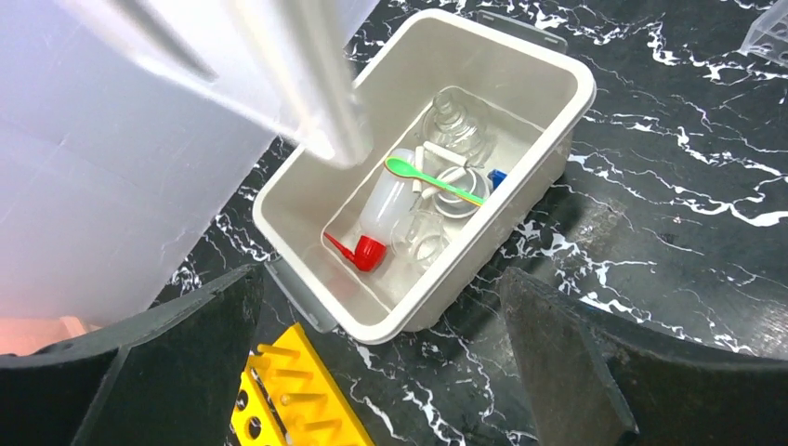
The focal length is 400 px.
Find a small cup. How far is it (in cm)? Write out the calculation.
Position in the image: (419, 241)
Endpoints: (408, 260), (432, 213)
Size in the image = √((432 − 408)² + (260 − 213)²) = 53 px
Actual size ≈ 6.3 cm
Depth = focal length × actual size / size in the image = 400 × 6.3 / 53 = 47.5 cm
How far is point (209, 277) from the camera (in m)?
0.614
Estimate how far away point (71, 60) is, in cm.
43.6
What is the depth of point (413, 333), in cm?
45.2
